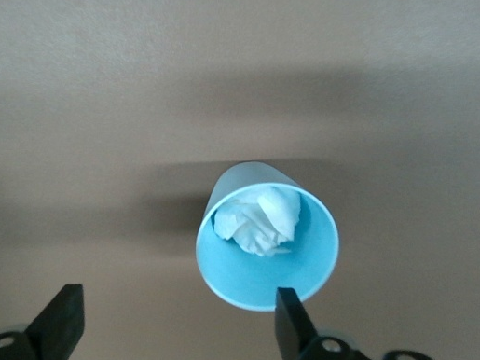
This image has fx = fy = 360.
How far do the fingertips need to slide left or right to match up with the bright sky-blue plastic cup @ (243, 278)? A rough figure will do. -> 0.04 m to the right, approximately.
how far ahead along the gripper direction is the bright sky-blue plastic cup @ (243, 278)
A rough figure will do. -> Looks like 0.07 m.
